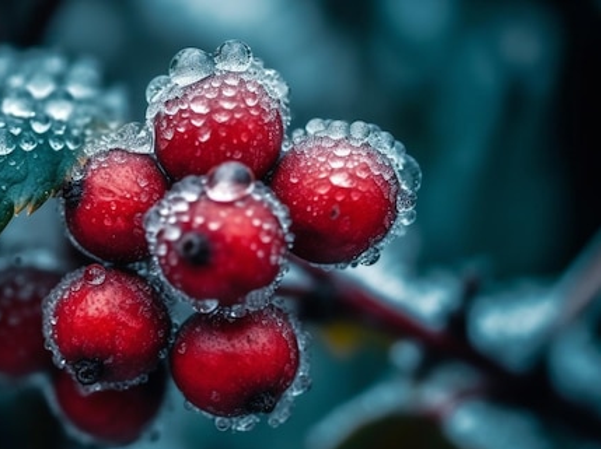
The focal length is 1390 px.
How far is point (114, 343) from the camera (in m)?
0.092
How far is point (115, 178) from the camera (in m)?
0.094
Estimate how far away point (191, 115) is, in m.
0.093
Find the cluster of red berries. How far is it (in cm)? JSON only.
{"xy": [198, 251], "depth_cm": 8.7}
